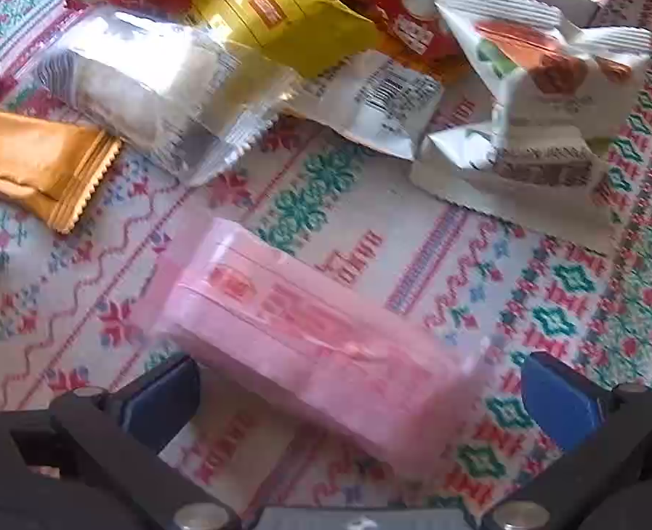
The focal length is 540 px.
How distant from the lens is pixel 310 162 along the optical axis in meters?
0.188

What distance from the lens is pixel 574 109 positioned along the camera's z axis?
153mm

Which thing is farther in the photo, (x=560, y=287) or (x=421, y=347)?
(x=560, y=287)

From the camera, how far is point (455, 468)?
15.4 cm

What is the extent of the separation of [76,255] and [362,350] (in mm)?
102

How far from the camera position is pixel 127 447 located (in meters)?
0.072

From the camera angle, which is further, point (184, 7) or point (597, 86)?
point (184, 7)

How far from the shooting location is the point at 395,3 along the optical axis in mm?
170

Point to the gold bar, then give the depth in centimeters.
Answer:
(15,162), 17.3 centimeters

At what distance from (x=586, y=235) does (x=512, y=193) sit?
0.036 metres

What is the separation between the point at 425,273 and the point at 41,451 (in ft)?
0.429

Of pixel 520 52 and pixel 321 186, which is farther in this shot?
pixel 321 186

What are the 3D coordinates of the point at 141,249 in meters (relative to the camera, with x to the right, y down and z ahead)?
(-0.061, -0.005, 0.172)

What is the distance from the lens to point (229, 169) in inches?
7.26

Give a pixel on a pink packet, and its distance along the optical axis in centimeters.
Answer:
(307, 336), 14.0 centimeters

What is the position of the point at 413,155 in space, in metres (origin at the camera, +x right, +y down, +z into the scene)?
(0.029, -0.037, 0.179)

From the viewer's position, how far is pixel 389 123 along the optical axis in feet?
0.587

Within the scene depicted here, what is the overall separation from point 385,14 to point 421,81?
0.091ft

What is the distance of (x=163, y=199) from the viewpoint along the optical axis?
179 mm
